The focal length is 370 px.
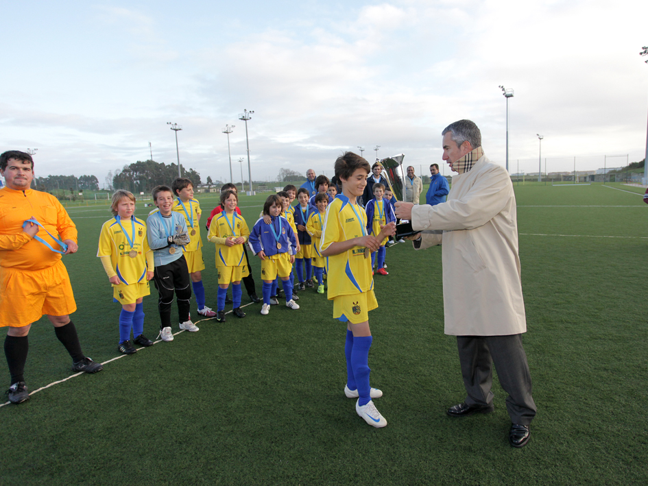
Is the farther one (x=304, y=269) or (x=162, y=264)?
(x=304, y=269)

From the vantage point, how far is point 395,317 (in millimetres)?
4840

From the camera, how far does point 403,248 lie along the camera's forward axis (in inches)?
396

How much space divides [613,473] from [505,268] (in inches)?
52.0

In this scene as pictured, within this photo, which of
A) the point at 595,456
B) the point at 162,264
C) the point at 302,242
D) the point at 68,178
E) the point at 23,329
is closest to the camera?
the point at 595,456

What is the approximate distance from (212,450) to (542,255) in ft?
26.2

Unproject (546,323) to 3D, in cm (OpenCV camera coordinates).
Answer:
(262, 94, 440)

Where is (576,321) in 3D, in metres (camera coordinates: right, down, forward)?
(2.98, 0.93, 4.41)

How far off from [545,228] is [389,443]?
1192 centimetres

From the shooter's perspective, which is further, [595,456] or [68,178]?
[68,178]

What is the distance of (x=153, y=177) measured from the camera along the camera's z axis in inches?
2956

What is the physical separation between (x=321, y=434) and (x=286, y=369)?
1.02 m

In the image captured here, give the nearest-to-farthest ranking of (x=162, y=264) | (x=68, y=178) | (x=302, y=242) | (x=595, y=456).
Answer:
1. (x=595, y=456)
2. (x=162, y=264)
3. (x=302, y=242)
4. (x=68, y=178)

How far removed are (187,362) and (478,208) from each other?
3.19 m

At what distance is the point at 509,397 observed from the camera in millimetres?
2585

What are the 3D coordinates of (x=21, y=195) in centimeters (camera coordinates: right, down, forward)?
(-260, -41, 323)

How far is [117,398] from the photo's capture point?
3.24m

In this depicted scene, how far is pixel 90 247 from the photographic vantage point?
11921 millimetres

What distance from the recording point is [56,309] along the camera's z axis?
343 cm

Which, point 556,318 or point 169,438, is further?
point 556,318

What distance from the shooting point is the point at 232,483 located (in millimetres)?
2256

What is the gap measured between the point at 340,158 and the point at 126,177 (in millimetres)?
81895

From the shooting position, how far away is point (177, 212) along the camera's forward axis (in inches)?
187
